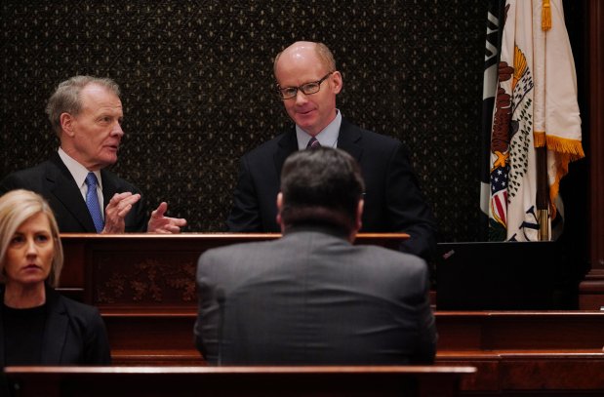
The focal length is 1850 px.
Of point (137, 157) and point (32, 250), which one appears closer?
point (32, 250)

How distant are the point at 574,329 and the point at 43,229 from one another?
290 cm

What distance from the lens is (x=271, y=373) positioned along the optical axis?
3998 millimetres

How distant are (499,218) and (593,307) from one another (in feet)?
2.85

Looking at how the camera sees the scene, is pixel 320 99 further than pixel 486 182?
No

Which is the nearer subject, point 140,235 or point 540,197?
point 140,235

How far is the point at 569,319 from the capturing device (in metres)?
7.91

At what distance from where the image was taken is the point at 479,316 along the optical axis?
7.59m

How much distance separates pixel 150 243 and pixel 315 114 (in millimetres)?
1504

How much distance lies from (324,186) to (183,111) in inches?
290

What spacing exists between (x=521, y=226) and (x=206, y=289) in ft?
19.7

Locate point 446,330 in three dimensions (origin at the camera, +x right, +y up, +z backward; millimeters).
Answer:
(595, -543, -7618)

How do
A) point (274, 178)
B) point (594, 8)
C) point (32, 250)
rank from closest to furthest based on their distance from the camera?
point (32, 250), point (274, 178), point (594, 8)

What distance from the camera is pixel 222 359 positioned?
180 inches

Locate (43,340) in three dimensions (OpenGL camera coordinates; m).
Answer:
(-0.81, -0.44, -5.77)

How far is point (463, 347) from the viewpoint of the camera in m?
7.69

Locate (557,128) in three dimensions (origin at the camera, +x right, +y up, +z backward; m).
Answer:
(1.42, 0.39, -10.30)

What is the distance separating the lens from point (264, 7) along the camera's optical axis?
11.9 metres

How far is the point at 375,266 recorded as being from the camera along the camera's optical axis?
450 centimetres

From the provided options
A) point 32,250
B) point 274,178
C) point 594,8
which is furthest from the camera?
point 594,8

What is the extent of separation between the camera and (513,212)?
10463 mm

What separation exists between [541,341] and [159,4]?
4901mm

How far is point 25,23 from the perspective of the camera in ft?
39.4
